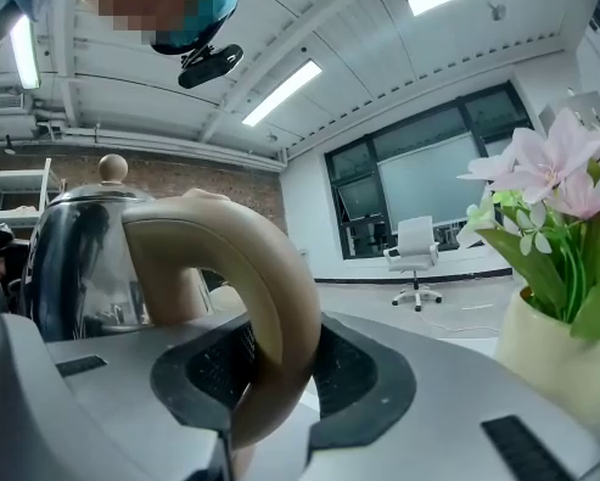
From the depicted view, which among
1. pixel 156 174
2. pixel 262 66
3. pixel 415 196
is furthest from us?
pixel 415 196

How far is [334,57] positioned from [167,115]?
2.322 meters

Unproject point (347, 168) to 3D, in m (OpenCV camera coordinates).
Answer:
(0.938, -1.377, 3.356)

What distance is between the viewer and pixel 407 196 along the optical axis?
2.756 m

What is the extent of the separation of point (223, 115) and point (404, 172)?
9.520 feet

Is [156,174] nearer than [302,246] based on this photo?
Yes

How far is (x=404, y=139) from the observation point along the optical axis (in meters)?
2.610

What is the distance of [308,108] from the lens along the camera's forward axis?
2.445 m

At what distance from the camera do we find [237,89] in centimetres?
163.4

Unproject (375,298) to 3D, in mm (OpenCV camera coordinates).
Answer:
(979, 767, 2297)

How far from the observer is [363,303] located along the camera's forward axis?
7.333ft

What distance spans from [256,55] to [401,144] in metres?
2.568

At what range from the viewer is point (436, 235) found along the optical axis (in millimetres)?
2564

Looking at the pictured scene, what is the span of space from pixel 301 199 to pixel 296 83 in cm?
230.3

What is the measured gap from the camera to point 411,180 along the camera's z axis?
266.7 centimetres

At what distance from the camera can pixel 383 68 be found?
1.687 meters

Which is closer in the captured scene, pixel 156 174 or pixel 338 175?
pixel 156 174

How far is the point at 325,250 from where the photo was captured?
342.5 cm

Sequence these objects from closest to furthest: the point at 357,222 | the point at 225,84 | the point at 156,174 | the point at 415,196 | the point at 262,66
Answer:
1. the point at 262,66
2. the point at 225,84
3. the point at 156,174
4. the point at 415,196
5. the point at 357,222

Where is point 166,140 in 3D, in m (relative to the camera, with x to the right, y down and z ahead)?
(-1.795, -1.314, 1.880)

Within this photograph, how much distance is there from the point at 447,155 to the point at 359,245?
2116mm

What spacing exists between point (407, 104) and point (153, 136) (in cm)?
369.1

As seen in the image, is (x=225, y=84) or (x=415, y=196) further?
(x=415, y=196)
